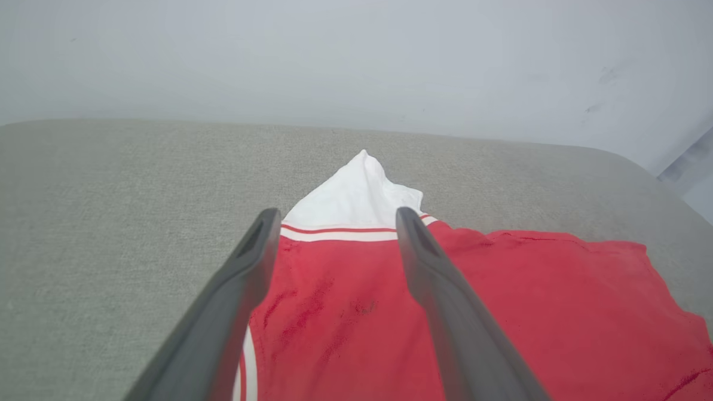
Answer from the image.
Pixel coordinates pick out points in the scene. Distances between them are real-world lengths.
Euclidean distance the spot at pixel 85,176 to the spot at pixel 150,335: 19.9 centimeters.
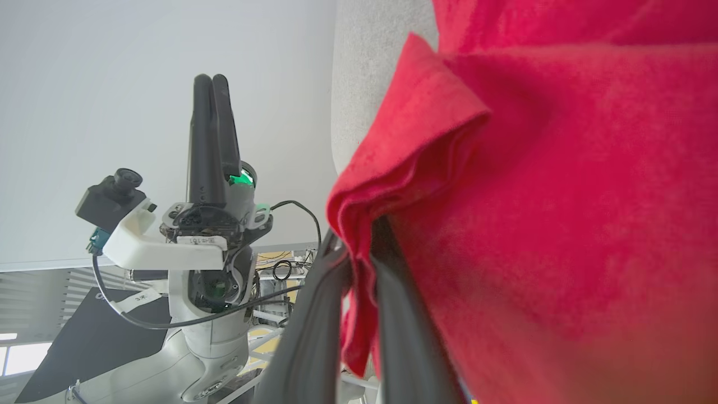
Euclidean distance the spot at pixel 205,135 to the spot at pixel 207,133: 0.2 centimeters.
